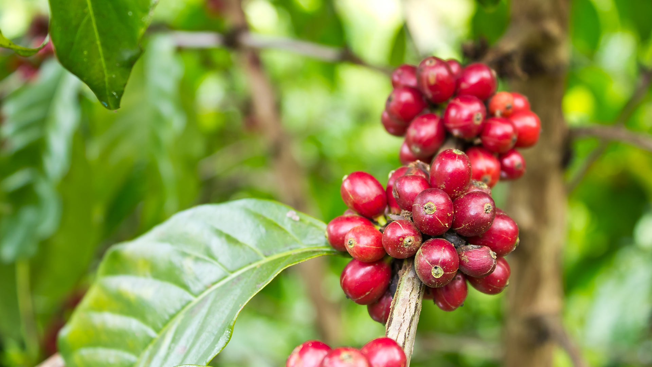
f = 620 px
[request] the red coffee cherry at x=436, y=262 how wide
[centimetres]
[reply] Around 1.3 centimetres, I'd say.
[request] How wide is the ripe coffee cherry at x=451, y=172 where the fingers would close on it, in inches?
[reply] Somewhere near 0.5 inches.
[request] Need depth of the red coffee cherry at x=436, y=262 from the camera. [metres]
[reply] Around 0.165 metres.
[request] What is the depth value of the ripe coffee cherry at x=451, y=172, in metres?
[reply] The depth is 0.179 metres.
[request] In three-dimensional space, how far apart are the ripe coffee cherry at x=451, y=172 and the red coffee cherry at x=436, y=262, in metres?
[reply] 0.029 metres or so.
